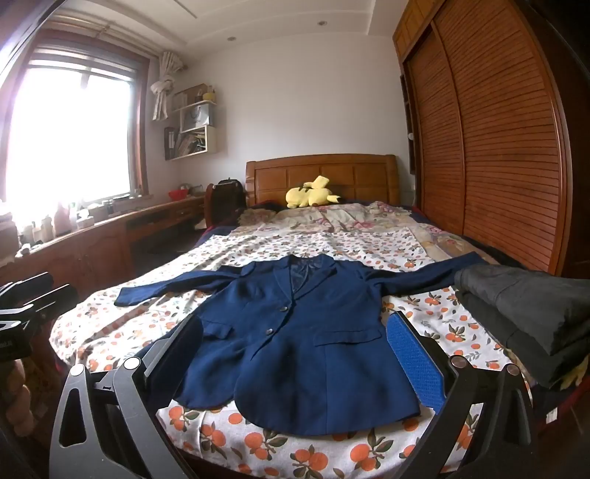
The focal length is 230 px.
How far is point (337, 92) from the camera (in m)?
1.854
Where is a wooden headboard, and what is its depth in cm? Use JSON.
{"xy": [357, 177], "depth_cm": 200.1}
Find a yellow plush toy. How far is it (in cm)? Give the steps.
Pixel: (314, 193)
Endpoints: (285, 196), (328, 189)
Size in the image = √((328 - 285)² + (196 - 189)²) = 44 px
Physical size ≈ 37.5 cm
Depth = focal length × physical size / size in the image = 230 × 37.5 / 44 = 196.0 cm
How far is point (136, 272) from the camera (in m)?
1.279
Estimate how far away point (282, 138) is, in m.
2.095
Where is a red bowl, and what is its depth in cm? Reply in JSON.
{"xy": [175, 195], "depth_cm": 207.8}
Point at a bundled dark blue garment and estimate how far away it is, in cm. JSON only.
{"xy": [295, 345], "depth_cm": 40.7}
